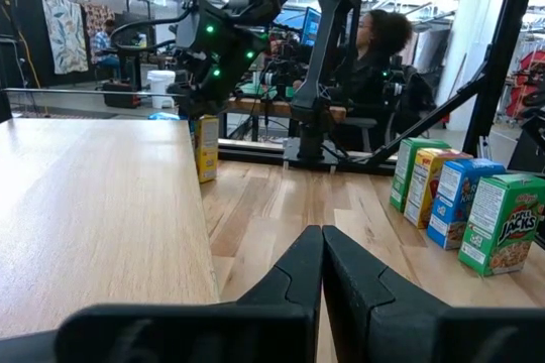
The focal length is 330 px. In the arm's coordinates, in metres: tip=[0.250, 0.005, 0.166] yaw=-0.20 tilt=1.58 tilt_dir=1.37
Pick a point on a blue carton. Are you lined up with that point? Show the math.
Blue carton: pixel (461, 172)
Spot straight below the gripper: (314, 333)
Gap right in the image ≈ 0.215 m
Gap up in the image ≈ 0.315 m
Image right, in the arm's axes = (cos(yaw), sin(yaw)) = (cos(-0.20), sin(-0.20)) = (0.980, -0.199)
Image up, in the arm's axes = (-sin(yaw), cos(yaw)) = (0.199, 0.980)
Move = gap right * image right + gap up * image up = 0.215 * (0.980, -0.199) + 0.315 * (0.199, 0.980) = (0.273, 0.266) m
Goal = tip + move = (0.250, 0.005) + (0.273, 0.266) = (0.523, 0.271) m
Distance to move = sqrt(0.273^2 + 0.266^2) = 0.381 m
Lined up (within 0.02 m)? 0.381 >= 0.02, so no
